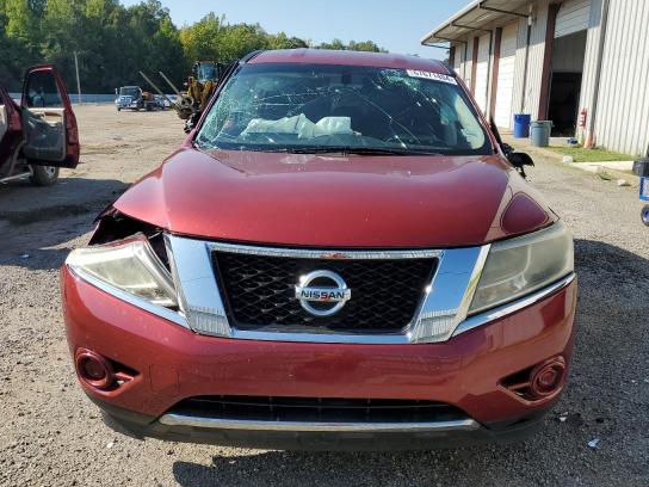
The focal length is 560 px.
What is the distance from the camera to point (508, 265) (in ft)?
6.61

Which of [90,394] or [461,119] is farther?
[461,119]

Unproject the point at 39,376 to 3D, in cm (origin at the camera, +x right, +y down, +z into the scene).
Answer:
(-164, 77, 326)

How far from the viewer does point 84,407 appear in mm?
2938

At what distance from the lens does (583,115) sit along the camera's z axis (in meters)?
15.6

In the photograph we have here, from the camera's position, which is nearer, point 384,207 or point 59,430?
point 384,207

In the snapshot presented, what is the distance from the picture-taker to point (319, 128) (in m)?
3.17

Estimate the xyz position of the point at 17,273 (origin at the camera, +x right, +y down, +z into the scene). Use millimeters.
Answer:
(-2777, 273, 5084)

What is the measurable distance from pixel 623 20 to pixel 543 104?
5533 mm

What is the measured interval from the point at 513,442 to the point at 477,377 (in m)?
0.36

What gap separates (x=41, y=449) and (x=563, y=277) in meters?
2.41

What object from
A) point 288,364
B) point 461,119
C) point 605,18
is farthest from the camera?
point 605,18

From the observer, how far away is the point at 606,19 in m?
14.4

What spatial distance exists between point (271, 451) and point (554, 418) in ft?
4.68

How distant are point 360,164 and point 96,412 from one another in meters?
1.85

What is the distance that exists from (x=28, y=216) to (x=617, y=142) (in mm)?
13306

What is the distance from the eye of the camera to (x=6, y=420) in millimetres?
2823

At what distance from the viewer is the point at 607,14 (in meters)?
14.3

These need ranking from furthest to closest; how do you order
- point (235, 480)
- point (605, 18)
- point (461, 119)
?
1. point (605, 18)
2. point (461, 119)
3. point (235, 480)

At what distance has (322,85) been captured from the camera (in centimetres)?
350

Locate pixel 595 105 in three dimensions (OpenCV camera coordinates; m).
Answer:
(7.42, -3.77, 14.98)

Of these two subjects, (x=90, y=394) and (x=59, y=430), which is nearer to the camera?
(x=90, y=394)

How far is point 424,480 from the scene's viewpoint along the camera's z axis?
2.38 meters
